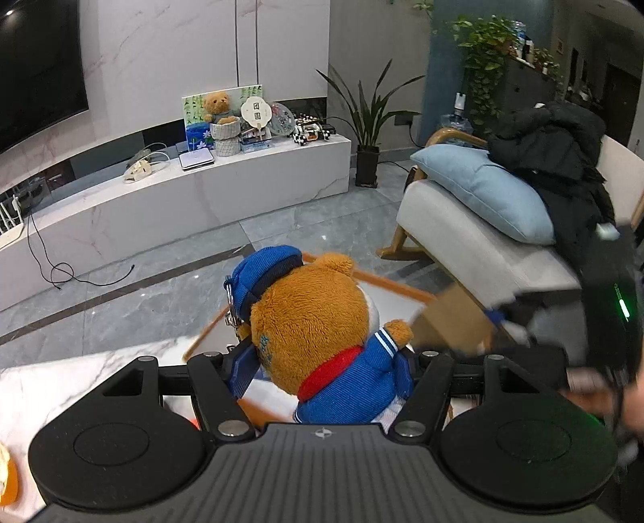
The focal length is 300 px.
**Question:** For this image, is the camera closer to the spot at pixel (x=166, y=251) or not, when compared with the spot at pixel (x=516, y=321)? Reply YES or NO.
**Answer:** NO

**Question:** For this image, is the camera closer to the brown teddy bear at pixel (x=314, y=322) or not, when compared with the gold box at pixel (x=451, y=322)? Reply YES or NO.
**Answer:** YES

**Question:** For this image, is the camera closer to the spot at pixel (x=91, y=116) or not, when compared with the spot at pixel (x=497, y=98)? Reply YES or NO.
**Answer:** YES

